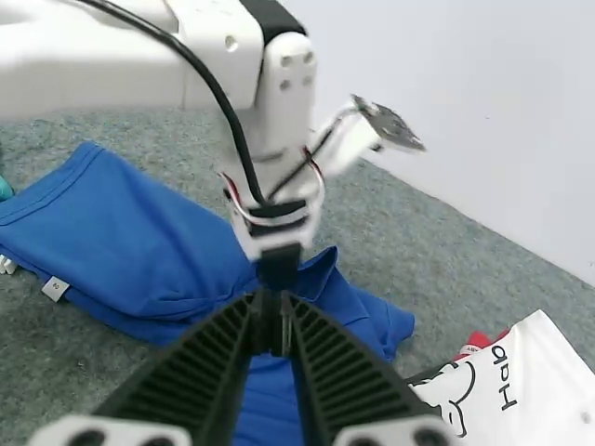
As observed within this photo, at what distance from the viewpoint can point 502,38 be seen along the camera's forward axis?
475 millimetres

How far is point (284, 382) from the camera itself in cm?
32.2

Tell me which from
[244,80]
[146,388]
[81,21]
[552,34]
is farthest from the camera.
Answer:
[552,34]

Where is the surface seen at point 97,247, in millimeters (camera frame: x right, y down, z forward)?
(-170, 20, 341)

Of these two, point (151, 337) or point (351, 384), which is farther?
point (151, 337)

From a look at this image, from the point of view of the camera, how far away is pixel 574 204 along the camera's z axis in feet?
1.785

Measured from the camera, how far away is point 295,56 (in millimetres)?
165

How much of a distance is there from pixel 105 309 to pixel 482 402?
291 millimetres

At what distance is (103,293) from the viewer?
311mm

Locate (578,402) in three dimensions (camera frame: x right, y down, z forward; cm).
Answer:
(21.3, 14.0, 32.6)

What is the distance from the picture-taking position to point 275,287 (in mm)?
270

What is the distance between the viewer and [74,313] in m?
0.305

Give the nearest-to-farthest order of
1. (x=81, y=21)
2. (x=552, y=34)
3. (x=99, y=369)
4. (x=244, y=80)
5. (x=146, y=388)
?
(x=146, y=388) < (x=81, y=21) < (x=244, y=80) < (x=99, y=369) < (x=552, y=34)

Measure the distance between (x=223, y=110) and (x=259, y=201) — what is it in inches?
2.17

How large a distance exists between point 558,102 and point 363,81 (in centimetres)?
23.4

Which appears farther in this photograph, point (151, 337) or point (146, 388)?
point (151, 337)

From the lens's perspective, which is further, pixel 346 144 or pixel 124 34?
pixel 346 144

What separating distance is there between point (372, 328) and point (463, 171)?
0.312 metres

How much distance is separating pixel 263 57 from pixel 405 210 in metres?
0.418

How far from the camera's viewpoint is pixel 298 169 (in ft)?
0.722

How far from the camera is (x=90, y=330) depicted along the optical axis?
0.301 metres

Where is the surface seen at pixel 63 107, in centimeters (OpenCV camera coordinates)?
(-8.3, -4.0, 14.3)

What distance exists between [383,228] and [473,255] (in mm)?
128
